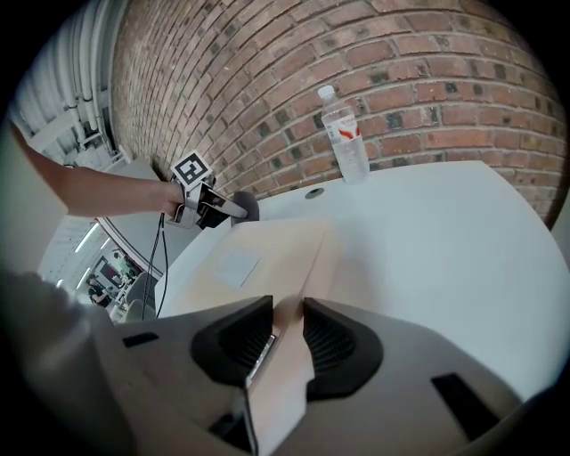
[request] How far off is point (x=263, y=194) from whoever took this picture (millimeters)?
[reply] Approx. 586 millimeters.
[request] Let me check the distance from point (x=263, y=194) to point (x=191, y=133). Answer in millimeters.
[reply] Approx. 467 millimeters.
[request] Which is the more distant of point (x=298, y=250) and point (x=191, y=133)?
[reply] Point (x=191, y=133).
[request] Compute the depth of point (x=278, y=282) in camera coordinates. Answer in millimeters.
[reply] Approx. 125 millimeters.
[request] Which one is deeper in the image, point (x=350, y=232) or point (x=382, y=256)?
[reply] Point (x=350, y=232).
